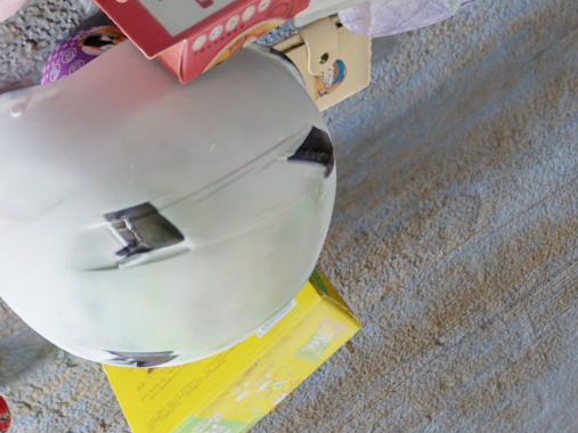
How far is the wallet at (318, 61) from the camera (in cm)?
85.5
